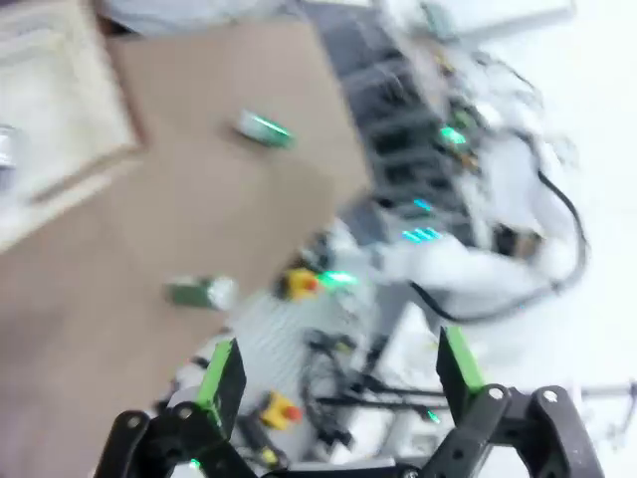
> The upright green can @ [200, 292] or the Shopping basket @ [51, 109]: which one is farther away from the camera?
upright green can
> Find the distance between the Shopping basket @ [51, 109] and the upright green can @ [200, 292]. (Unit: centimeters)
33.3
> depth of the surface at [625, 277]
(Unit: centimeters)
259.7
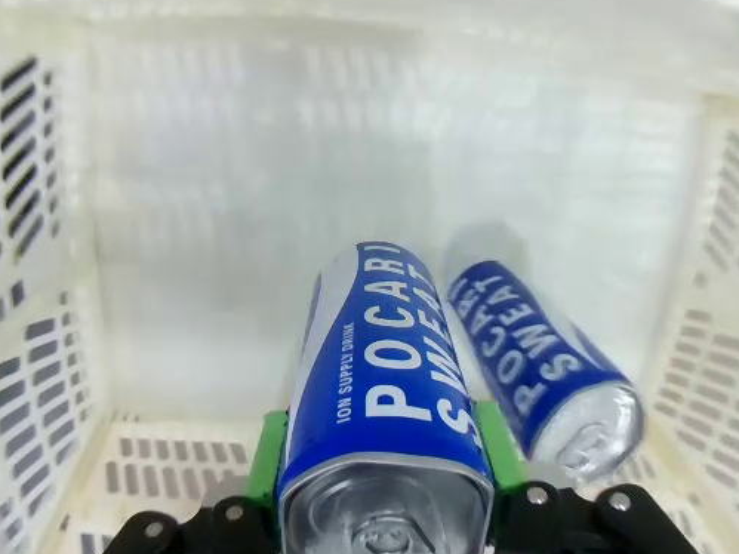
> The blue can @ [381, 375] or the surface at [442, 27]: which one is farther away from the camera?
surface at [442, 27]
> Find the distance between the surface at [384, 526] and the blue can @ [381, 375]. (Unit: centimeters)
3.7
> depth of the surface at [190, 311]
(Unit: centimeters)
29.1
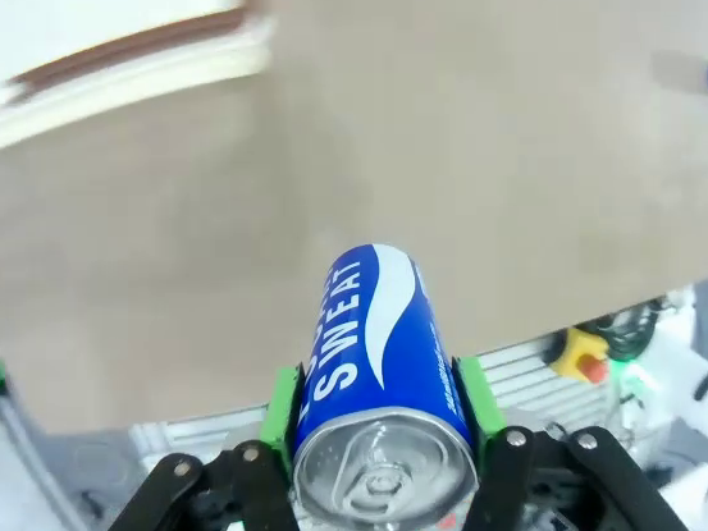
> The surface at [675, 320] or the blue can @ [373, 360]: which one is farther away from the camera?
surface at [675, 320]
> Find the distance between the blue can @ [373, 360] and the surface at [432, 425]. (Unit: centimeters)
2.7
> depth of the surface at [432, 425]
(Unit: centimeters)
11.2
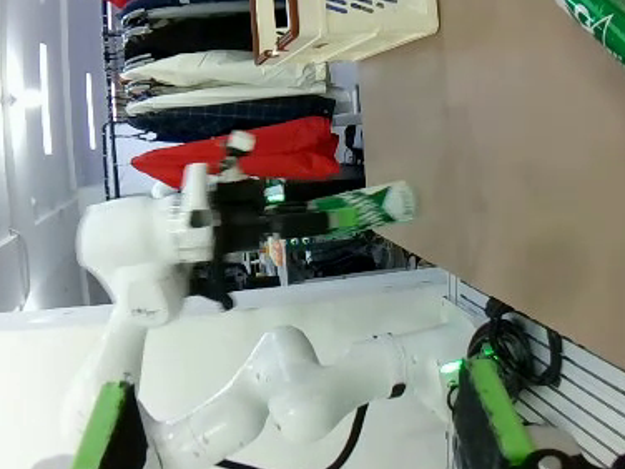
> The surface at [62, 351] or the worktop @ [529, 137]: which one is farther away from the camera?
surface at [62, 351]
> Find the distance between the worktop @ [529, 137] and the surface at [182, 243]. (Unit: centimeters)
41.3
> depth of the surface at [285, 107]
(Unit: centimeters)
205.6
